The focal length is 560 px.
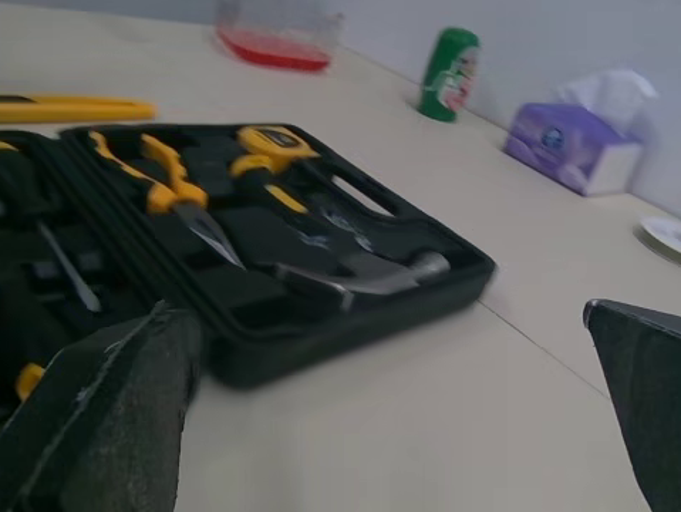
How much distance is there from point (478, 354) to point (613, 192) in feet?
1.50

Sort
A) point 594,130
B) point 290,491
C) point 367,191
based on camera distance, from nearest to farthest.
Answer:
point 290,491 < point 367,191 < point 594,130

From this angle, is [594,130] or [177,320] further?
[594,130]

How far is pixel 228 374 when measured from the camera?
0.787ft

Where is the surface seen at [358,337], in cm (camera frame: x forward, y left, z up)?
(27.7, -0.9, -4.1)

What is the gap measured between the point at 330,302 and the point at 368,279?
1.21 inches

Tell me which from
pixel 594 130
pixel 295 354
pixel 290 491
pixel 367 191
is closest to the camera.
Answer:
pixel 290 491

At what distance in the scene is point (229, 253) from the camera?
29.1 cm

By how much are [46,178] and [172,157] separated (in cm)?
7.7

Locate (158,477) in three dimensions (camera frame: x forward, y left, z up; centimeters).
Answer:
(7.8, 2.5, -3.1)

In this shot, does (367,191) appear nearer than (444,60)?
Yes

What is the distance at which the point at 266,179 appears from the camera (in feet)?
1.22

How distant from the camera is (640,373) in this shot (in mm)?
83

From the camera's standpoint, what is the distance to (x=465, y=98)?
74.0 cm

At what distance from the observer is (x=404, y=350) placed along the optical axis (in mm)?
285

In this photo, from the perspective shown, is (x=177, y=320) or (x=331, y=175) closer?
(x=177, y=320)

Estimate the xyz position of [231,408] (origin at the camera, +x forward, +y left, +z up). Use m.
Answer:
(0.228, 0.045, -0.063)

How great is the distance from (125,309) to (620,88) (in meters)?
0.60

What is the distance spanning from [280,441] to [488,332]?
149 mm

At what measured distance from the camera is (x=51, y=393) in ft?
0.21

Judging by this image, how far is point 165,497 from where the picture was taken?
80mm

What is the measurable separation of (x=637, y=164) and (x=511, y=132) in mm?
153

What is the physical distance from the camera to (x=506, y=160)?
2.158 feet
